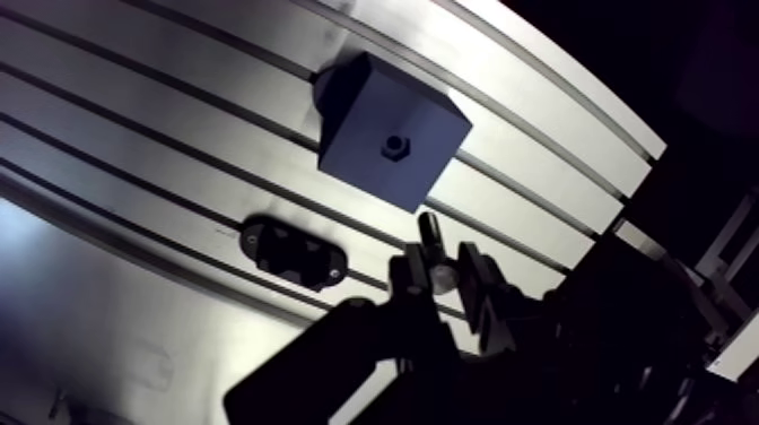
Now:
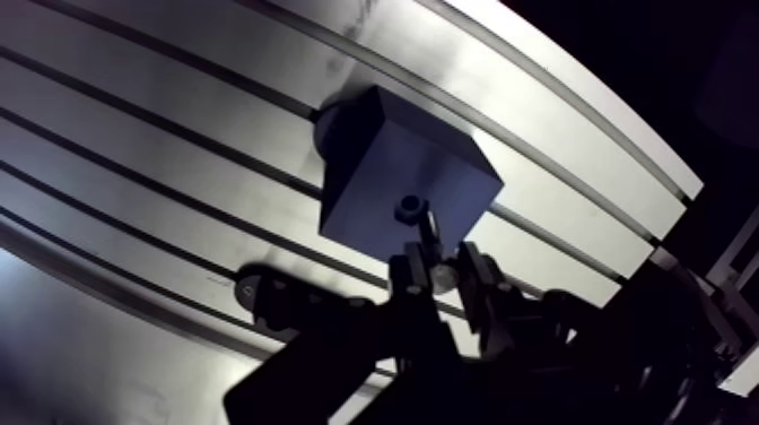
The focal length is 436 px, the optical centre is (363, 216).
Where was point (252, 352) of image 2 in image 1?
[255, 303]
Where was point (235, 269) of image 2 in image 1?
[240, 220]
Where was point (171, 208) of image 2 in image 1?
[183, 163]
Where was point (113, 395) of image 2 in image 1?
[118, 355]
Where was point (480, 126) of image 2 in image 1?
[456, 87]
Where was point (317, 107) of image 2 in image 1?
[316, 71]
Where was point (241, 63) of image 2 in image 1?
[251, 33]
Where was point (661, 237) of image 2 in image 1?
[629, 195]
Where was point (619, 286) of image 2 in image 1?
[592, 241]
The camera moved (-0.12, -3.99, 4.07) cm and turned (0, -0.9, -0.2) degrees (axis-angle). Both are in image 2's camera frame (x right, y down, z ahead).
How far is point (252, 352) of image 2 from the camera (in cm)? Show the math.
In image 1: (255, 303)
Lens distortion: too large to triangulate
Depth ≈ 38.1 cm
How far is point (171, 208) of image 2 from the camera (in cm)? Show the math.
In image 1: (183, 163)
Lens distortion: too large to triangulate
Depth ≈ 30.4 cm
